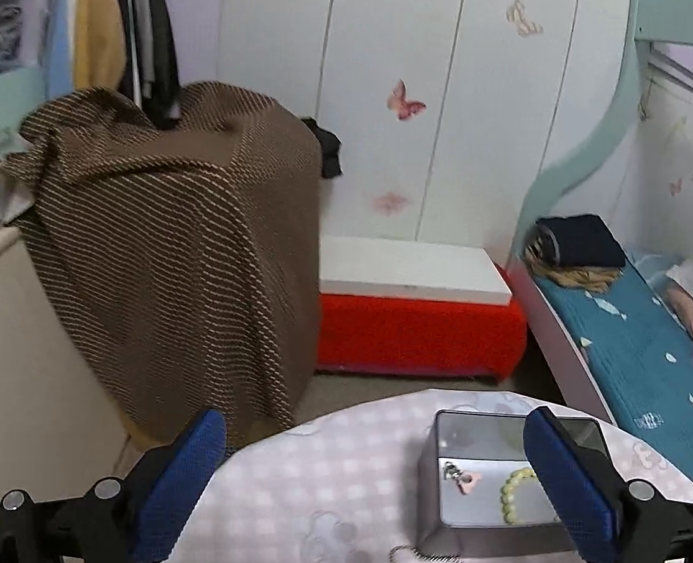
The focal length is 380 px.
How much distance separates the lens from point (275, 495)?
0.26 metres

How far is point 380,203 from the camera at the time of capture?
1.31m

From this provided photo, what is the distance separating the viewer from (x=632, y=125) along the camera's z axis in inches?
41.72

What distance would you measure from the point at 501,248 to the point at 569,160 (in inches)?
17.24

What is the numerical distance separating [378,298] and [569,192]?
2.743ft

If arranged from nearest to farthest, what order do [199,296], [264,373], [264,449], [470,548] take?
[470,548]
[264,449]
[199,296]
[264,373]

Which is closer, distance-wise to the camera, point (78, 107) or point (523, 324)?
point (78, 107)

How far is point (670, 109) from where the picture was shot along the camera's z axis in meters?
0.98

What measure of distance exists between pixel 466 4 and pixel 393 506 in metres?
1.29

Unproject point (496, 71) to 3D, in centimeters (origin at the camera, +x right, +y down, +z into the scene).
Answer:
(47.4, -69.6, 104.1)

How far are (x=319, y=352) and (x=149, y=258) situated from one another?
28.33 inches

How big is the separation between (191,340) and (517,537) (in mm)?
567

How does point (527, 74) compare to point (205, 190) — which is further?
point (527, 74)

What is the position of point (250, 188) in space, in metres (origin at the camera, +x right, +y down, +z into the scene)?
(-0.148, -0.144, 0.566)

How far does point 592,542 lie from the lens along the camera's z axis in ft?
0.18

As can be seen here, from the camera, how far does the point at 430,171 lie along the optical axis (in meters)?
1.24

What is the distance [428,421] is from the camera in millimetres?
332

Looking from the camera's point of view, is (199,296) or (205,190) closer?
(205,190)

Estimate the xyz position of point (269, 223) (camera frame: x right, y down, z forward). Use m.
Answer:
(-0.132, -0.100, 0.642)

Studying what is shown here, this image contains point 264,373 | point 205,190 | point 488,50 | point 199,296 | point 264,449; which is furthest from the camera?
point 488,50

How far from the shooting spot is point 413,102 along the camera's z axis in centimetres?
112.4

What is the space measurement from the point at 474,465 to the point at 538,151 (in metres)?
1.22

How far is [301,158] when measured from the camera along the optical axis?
766 mm
